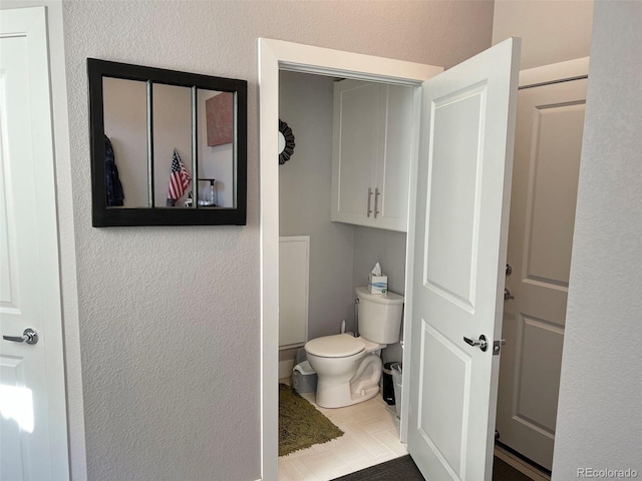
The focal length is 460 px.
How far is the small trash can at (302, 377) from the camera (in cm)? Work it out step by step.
Opposite edges: (304, 360), (304, 394)
True size ≈ 23.5 cm
Size in the image = 394 − 360 = 34 px
Distance from the camera = focal length × true size / size in the image = 460 × 23.5 / 34 = 317.9 cm
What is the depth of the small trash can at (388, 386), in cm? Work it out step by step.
Opposite edges: (386, 362), (389, 405)
True size ≈ 28.7 cm
Size in the image = √((389 − 386)² + (405 − 362)²) = 43 px
Distance from the camera = focal length × true size / size in the image = 460 × 28.7 / 43 = 307.0 cm
